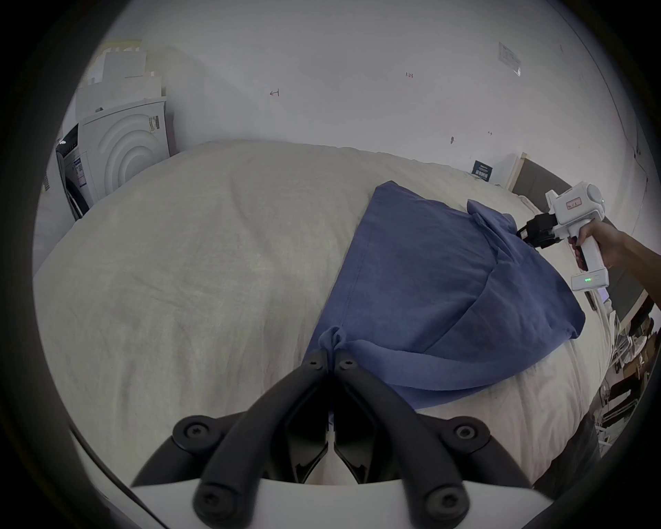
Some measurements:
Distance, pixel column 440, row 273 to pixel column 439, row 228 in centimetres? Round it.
11 centimetres
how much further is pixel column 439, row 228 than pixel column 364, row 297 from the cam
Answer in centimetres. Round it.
10 centimetres
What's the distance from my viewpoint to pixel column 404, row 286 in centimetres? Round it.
19 centimetres
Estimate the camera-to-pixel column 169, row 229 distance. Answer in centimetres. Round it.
23 centimetres
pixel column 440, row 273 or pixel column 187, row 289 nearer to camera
Pixel column 187, row 289
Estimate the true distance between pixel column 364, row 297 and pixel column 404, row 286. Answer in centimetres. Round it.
5 centimetres
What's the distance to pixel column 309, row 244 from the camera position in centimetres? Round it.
23 centimetres
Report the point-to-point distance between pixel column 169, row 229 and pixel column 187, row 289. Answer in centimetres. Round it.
14 centimetres
